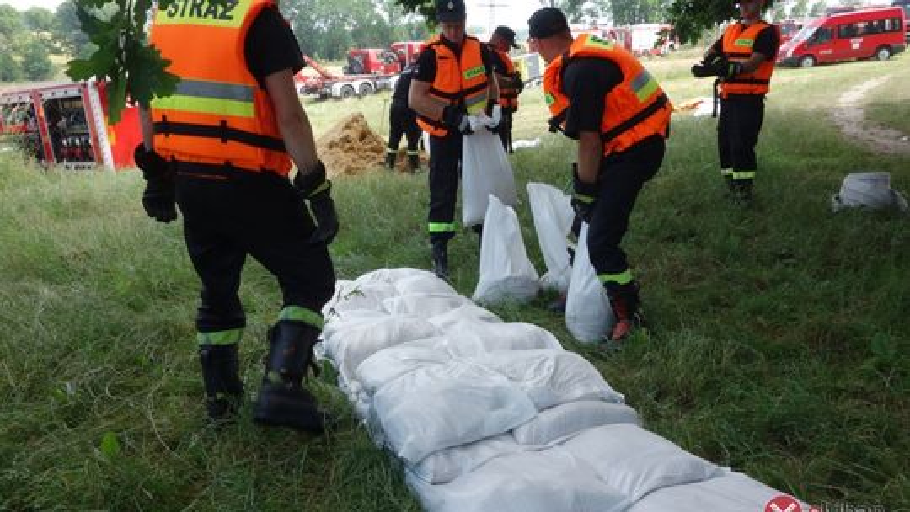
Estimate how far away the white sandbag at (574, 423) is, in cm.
202.9
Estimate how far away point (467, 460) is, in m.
1.89
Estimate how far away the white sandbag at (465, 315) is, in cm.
293.6
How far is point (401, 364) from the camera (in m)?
2.39
